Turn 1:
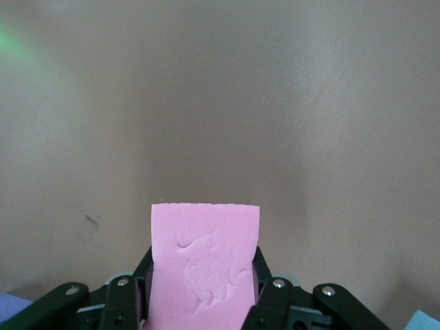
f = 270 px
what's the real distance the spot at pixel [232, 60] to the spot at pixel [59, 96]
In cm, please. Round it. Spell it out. twenty-two centimetres
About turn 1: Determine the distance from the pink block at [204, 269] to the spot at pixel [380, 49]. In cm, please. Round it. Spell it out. twenty-five centimetres
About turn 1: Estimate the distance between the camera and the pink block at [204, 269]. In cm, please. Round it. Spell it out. fourteen centimetres
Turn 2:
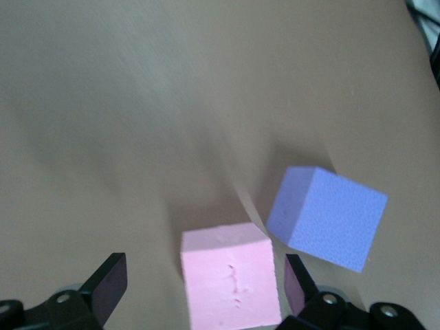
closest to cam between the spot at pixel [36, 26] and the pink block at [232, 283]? the pink block at [232, 283]
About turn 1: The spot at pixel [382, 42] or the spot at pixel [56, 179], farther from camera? the spot at pixel [56, 179]
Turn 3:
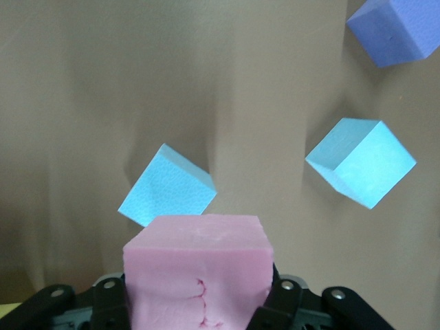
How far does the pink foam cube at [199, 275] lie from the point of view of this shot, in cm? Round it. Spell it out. eleven centimetres
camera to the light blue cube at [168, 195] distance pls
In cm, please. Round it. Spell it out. twenty-two centimetres
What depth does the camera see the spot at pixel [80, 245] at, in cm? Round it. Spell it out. twenty-eight centimetres
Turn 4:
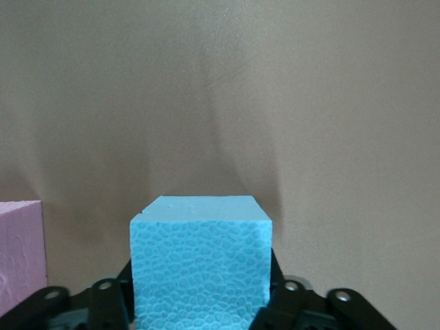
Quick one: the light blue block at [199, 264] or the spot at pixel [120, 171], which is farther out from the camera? the spot at pixel [120, 171]
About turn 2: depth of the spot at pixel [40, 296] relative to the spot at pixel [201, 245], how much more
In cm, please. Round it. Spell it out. three centimetres
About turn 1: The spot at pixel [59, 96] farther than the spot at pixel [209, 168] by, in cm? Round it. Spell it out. seven centimetres
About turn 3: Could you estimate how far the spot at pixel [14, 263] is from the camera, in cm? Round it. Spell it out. twenty-eight centimetres
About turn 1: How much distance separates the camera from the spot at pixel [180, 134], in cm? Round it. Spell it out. twenty-seven centimetres
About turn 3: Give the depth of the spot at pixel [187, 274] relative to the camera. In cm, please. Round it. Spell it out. eleven centimetres
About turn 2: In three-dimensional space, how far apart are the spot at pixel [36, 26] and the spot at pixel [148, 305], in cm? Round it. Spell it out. twenty-six centimetres
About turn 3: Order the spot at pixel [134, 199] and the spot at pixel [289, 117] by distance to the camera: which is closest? the spot at pixel [134, 199]
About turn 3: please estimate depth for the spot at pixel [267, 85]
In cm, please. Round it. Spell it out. twenty-seven centimetres
